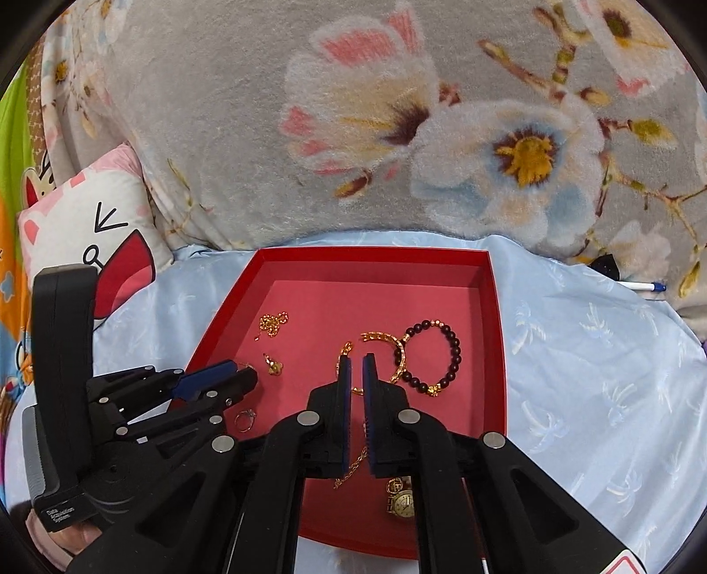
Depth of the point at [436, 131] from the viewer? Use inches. Approximately 8.6 inches.
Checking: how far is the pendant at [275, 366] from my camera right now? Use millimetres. Approximately 238 millimetres.
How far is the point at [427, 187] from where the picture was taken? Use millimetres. Approximately 277 millimetres.
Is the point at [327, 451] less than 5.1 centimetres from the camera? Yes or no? No.
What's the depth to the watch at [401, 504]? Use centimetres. Approximately 13.7 centimetres.
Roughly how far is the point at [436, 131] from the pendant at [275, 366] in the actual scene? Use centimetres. Approximately 26.9 centimetres.
